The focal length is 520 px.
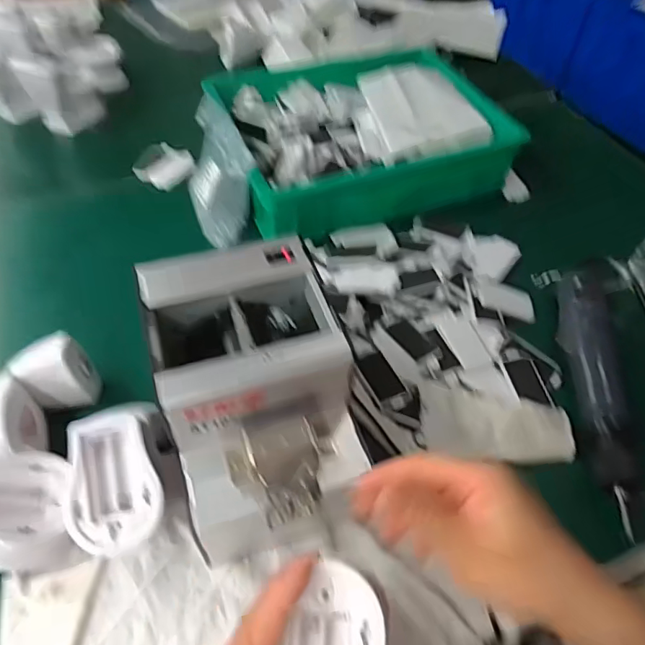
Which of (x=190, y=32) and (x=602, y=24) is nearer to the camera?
(x=190, y=32)

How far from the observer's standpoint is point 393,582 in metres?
0.38

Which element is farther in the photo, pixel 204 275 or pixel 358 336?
pixel 358 336

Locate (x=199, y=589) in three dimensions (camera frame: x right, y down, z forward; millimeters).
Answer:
(-89, 192, 372)

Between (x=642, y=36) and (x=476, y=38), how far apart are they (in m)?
1.04

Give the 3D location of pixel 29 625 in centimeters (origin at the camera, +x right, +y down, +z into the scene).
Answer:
(-19.7, 20.4, 34.8)

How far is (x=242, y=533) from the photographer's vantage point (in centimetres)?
39.2

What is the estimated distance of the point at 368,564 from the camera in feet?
1.25

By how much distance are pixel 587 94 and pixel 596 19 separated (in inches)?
9.52

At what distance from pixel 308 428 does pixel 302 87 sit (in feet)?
1.74

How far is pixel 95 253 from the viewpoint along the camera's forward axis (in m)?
0.66

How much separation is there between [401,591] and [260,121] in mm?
560

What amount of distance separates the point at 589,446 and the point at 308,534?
0.809 ft

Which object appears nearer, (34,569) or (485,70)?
(34,569)

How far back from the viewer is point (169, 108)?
2.475ft

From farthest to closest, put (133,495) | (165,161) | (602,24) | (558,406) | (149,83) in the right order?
(602,24), (149,83), (165,161), (558,406), (133,495)

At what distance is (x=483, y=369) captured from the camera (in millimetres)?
491

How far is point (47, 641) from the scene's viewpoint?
0.34m

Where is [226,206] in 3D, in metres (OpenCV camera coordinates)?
(-0.111, -0.133, 0.593)

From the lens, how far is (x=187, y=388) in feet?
1.06

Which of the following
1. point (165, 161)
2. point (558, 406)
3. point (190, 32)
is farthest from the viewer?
point (190, 32)

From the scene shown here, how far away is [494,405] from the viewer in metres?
0.46

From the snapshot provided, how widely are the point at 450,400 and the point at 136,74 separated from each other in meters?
0.71
